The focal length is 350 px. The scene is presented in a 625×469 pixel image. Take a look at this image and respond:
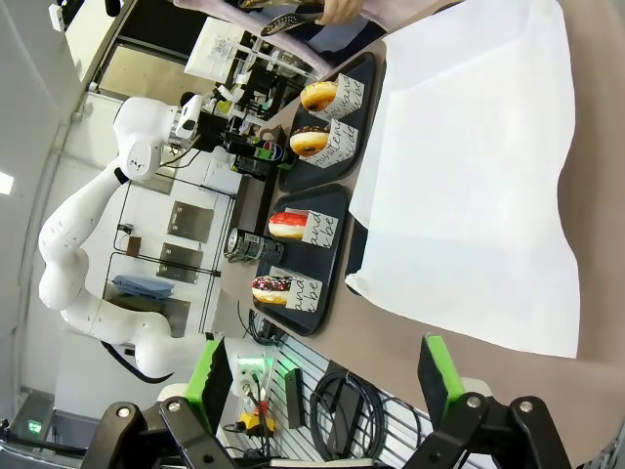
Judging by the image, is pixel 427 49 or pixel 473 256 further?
pixel 427 49

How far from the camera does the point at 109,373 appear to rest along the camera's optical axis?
3383 millimetres

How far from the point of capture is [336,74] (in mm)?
723

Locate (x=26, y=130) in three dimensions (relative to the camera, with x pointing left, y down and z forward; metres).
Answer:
(2.748, -1.066, 2.468)

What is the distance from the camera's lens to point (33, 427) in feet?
8.631

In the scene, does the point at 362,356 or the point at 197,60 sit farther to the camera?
the point at 197,60

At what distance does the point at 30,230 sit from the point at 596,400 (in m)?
4.418

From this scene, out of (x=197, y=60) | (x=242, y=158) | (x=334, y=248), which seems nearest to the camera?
(x=334, y=248)

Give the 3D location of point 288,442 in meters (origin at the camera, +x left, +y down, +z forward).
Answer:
(0.065, 0.526, 0.825)

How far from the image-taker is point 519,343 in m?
0.256

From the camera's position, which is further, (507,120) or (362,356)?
(362,356)

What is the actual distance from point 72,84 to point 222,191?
7.308ft

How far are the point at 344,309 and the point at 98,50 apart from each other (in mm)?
4235

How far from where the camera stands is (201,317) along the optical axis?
390.2cm

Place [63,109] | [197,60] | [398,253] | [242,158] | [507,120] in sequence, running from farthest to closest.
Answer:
[63,109] > [197,60] > [242,158] > [398,253] > [507,120]

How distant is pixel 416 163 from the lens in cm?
42.4

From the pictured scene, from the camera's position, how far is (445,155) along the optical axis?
38.7 centimetres

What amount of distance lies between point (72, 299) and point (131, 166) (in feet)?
1.259

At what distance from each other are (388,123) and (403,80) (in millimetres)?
73

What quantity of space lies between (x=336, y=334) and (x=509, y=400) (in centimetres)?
29.1

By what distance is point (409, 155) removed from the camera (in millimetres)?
435

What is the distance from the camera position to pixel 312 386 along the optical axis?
80.4 centimetres

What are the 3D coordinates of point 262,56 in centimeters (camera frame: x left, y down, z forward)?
(45.7, -165.8, 284.9)
